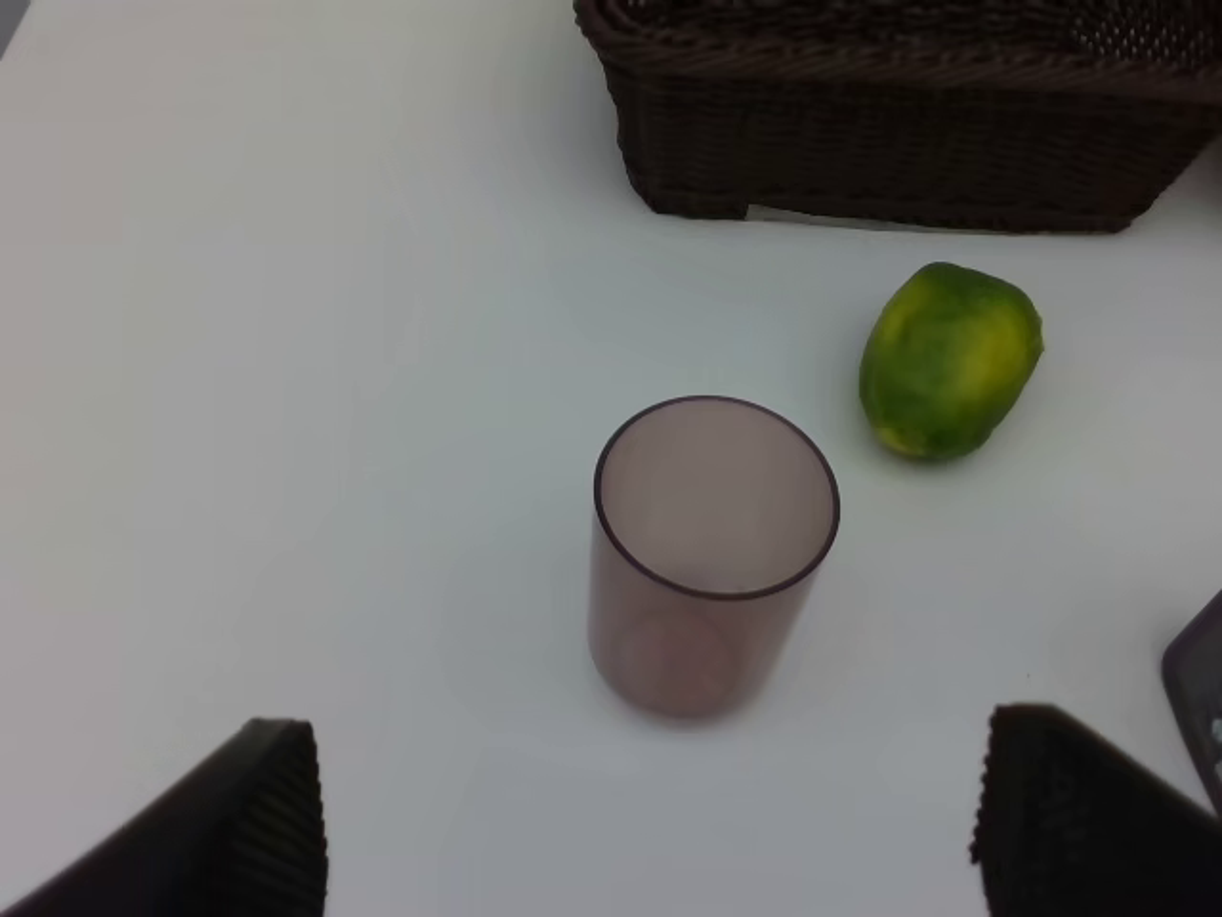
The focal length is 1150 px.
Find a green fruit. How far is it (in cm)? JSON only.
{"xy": [949, 362], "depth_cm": 42.8}
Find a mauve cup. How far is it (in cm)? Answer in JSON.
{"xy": [707, 554], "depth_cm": 38.7}
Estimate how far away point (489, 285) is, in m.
0.504
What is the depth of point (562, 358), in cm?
48.3
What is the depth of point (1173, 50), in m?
0.538
